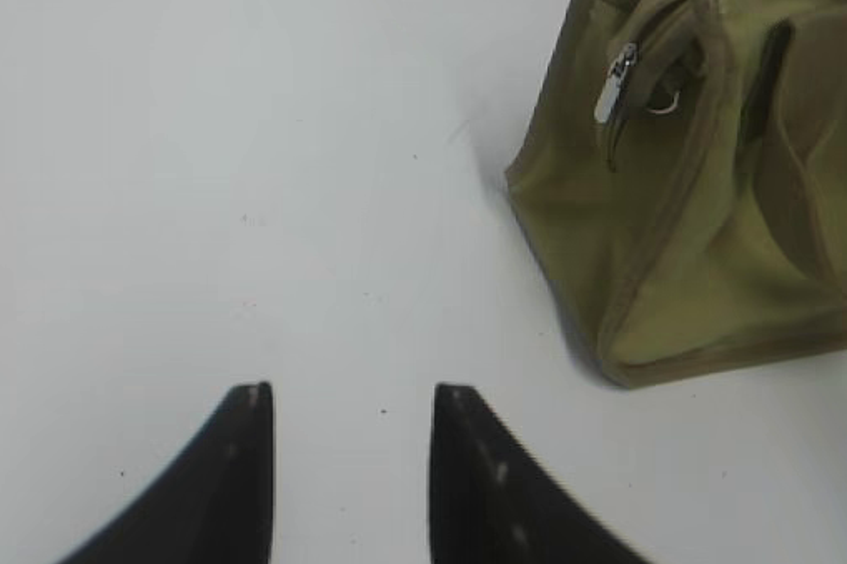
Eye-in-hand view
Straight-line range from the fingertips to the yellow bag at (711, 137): 0.277m.
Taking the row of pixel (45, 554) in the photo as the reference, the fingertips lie above it.
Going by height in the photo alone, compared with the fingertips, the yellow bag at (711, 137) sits higher.
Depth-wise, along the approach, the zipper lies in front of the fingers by 0.265m.
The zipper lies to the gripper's right.
